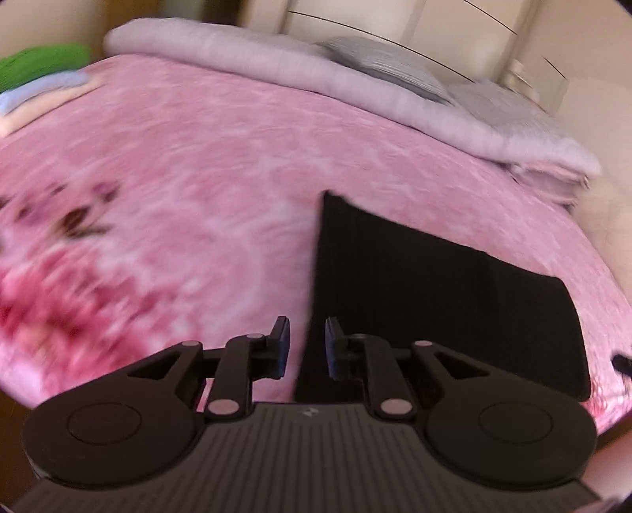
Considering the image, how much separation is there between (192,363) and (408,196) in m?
0.476

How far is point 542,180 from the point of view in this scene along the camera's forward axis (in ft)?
2.761

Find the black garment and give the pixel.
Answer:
(434,291)

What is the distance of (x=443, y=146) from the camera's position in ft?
2.568

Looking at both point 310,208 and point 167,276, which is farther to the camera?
point 310,208

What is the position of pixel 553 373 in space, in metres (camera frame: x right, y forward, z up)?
(0.304, 0.256, -0.151)

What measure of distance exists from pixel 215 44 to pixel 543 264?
3.300ft

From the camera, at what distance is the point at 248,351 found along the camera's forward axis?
0.090m

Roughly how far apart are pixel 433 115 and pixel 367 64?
24.6 centimetres

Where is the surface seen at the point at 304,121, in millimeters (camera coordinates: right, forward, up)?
(-14, 587, 280)

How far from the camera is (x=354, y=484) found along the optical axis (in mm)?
40

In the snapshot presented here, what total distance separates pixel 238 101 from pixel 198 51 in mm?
315

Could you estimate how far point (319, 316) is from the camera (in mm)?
242

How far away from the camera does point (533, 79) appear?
122.0cm

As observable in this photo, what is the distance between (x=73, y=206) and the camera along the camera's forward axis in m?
0.240

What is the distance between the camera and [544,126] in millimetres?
771

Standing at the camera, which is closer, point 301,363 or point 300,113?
point 301,363

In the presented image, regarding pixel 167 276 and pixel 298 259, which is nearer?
pixel 167 276
